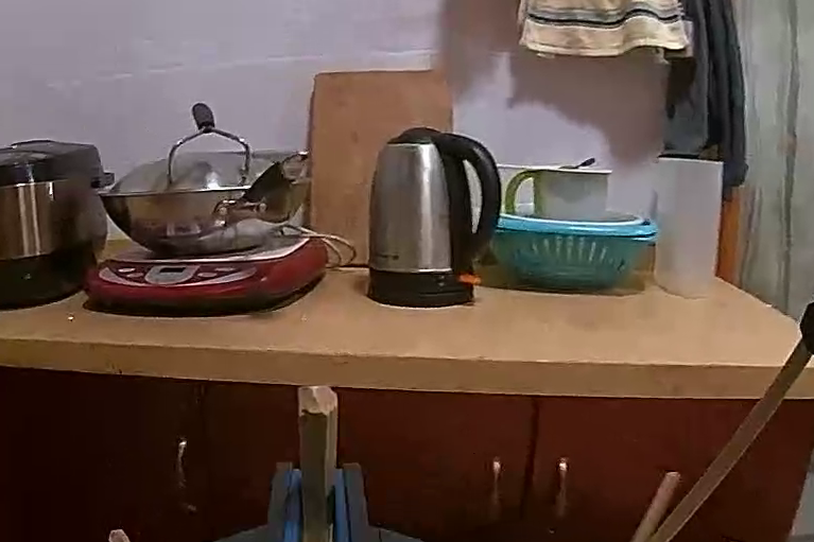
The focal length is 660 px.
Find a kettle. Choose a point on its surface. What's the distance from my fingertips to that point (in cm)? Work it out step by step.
Where the fingertips would meet: at (317, 496), depth ≈ 13.1 cm
Kettle: at (427, 234), depth ≈ 84.7 cm
Ahead = object depth - fingertip depth = 84.7 - 13.1 = 71.6 cm
Right of the fingertips ≈ 14.2 cm
Down from the fingertips ≈ -15.4 cm
Distance = √(ahead² + right² + down²) = √(71.6² + 14.2² + (-15.4)²) = 74.6 cm
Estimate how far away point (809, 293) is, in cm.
125.0
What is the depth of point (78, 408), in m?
0.782
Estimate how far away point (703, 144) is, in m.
0.958
